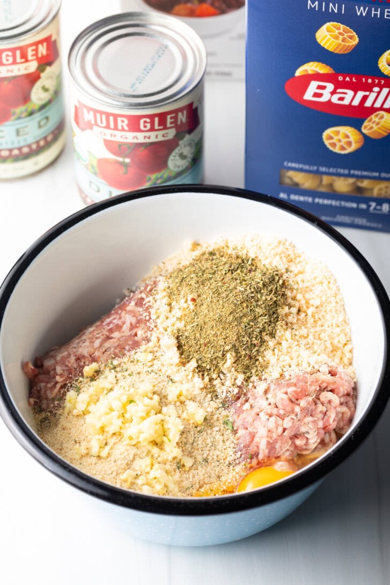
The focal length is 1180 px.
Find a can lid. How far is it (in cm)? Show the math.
Position in the image: (137, 60)
Edges: (68, 64), (205, 57)
Apparent size = sqrt((205 - 68)^2 + (64 - 57)^2) = 137 px
Physical size ≈ 7.8 cm
Depth = focal length * physical size / apparent size = 1180 * 7.8 / 137 = 67.2 cm
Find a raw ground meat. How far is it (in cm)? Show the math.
Position in the image: (89, 349)
Edges: (29, 399), (154, 286)
Apparent size = sqrt((154 - 29)^2 + (399 - 286)^2) = 169 px
Physical size ≈ 8.8 cm
Depth = focal length * physical size / apparent size = 1180 * 8.8 / 169 = 61.4 cm
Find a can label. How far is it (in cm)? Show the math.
Position in the image: (136, 147)
Edges: (75, 157), (202, 138)
Apparent size = sqrt((202 - 75)^2 + (157 - 138)^2) = 128 px
Physical size ≈ 7.3 cm
Depth = focal length * physical size / apparent size = 1180 * 7.3 / 128 = 67.3 cm
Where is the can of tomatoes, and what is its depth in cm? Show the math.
Position in the image: (136, 103)
Edges: (128, 189), (145, 12)
Apparent size = sqrt((145 - 128)^2 + (189 - 12)^2) = 178 px
Physical size ≈ 10.1 cm
Depth = focal length * physical size / apparent size = 1180 * 10.1 / 178 = 67.0 cm
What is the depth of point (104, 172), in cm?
68.4
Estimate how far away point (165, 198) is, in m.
0.641
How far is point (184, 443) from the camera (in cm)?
57.5
